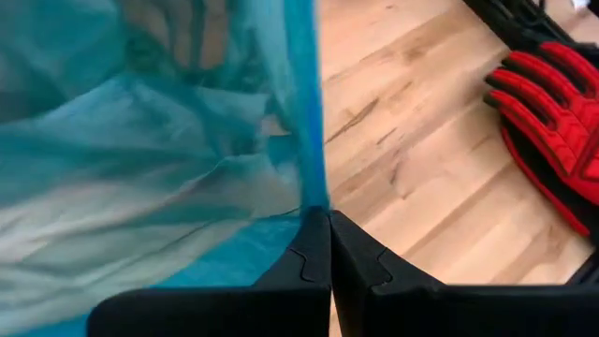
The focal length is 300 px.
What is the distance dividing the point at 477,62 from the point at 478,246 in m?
0.266

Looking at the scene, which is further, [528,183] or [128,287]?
[528,183]

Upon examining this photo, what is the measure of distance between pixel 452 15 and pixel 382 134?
0.244 meters

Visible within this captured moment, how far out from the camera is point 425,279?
6.1 centimetres

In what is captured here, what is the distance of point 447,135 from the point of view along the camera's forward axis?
39.5 centimetres

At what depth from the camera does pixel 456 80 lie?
42.3cm

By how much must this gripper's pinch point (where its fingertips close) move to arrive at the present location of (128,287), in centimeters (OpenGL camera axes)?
(-17.5, -9.1, -17.6)

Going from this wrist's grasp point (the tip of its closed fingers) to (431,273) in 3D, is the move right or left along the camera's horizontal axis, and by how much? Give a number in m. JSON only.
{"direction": "right", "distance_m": 0.136}

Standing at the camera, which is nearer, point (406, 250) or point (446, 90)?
point (406, 250)

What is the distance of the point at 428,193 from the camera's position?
0.367 meters

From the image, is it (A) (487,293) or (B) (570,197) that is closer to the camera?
(A) (487,293)

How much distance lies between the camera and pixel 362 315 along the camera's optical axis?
2.54 inches

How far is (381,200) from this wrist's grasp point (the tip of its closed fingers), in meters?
0.260

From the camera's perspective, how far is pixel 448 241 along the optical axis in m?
0.353

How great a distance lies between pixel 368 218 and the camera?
34.7cm

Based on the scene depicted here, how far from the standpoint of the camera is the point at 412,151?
38.1 cm

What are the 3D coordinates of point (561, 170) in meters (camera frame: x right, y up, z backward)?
(0.301, 0.001, -0.348)

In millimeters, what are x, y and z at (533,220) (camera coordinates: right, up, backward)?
(290, -61, -376)

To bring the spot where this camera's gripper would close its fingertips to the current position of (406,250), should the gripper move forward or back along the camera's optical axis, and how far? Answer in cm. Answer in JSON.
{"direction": "forward", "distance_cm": 23.3}

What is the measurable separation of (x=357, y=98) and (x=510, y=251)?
262 mm

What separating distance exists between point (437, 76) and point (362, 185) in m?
0.201

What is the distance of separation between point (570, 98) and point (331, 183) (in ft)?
0.984

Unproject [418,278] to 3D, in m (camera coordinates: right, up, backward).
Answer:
(0.023, -0.021, -0.061)

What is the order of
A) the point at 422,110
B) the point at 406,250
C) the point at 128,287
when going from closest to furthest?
the point at 128,287 → the point at 406,250 → the point at 422,110

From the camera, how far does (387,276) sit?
2.38 inches

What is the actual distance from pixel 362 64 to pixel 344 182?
0.553 ft

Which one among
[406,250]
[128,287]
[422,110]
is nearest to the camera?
[128,287]
